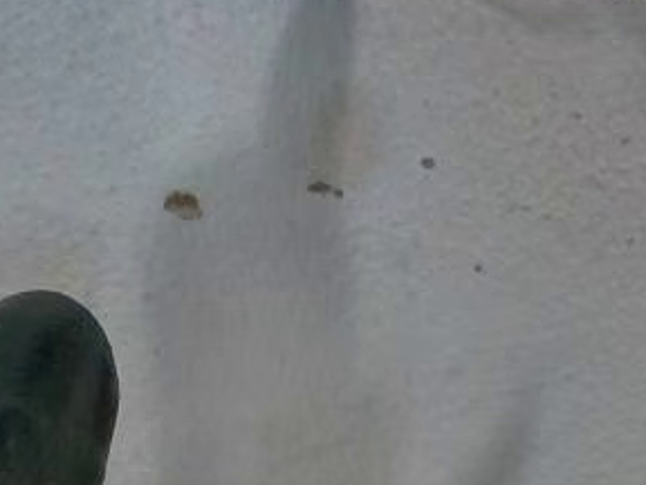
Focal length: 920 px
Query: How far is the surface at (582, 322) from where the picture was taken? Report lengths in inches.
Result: Depth: 10.1 in.
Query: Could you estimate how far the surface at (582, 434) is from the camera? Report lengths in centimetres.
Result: Somewhere near 27.0 cm.
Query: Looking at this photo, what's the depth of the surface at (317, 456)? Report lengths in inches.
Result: It's about 10.0 in away.
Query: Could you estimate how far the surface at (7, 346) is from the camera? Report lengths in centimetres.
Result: It's roughly 8.6 cm from the lens.
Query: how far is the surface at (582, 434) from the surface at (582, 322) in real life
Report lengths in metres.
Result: Roughly 0.039 m.
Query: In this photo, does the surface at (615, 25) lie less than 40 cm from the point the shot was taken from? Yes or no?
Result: Yes
